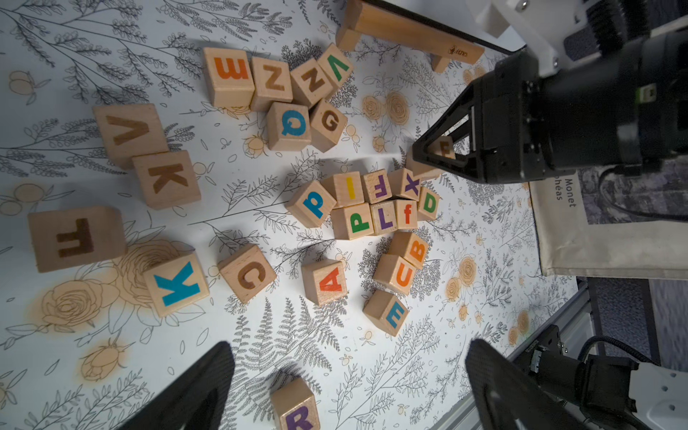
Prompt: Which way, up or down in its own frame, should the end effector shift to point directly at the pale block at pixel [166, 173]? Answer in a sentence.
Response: Shift up.

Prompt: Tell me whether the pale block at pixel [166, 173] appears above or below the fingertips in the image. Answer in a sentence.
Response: The pale block at pixel [166, 173] appears above the fingertips in the image.

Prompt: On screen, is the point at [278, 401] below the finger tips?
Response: Yes.

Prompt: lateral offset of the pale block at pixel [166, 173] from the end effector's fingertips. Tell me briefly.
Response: Estimate: 116 mm to the left.

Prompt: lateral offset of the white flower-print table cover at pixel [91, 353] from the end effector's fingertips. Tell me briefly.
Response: Estimate: 163 mm to the left.

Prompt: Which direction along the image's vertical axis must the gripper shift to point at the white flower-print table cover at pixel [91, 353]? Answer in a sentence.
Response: Camera frame says down.

